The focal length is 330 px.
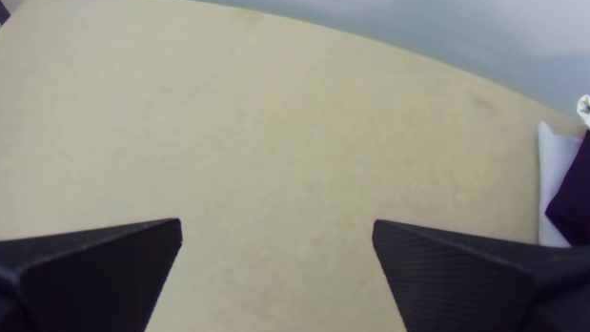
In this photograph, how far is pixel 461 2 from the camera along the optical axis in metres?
0.380

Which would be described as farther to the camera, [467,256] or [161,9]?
[161,9]

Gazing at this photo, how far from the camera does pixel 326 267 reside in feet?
0.853

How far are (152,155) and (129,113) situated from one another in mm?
69

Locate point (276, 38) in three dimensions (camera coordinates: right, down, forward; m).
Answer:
(-0.021, -0.152, 0.371)

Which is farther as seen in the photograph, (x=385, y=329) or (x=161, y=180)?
(x=161, y=180)

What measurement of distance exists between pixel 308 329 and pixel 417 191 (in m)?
0.154

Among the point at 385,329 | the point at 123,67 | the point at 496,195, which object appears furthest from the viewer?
the point at 123,67

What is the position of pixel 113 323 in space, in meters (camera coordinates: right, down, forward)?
(-0.042, 0.039, 0.063)

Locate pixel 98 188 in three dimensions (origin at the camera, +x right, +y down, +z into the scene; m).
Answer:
(-0.201, 0.026, 0.293)

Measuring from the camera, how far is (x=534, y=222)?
264 millimetres

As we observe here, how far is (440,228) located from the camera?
270mm

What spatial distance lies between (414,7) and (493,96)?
0.625ft

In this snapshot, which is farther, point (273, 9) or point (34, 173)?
point (273, 9)

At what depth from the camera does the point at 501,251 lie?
5.7 cm

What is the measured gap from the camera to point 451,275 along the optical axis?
0.067m

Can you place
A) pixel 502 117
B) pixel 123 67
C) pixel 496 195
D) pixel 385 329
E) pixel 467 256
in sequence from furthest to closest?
pixel 123 67 > pixel 502 117 > pixel 496 195 > pixel 385 329 > pixel 467 256

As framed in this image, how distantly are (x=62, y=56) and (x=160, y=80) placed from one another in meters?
0.207

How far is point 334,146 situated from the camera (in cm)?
30.7

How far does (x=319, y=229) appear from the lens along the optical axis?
274 mm

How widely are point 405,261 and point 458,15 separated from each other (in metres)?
0.448

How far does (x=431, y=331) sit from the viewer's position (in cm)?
7.3

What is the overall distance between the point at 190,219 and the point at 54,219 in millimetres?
162
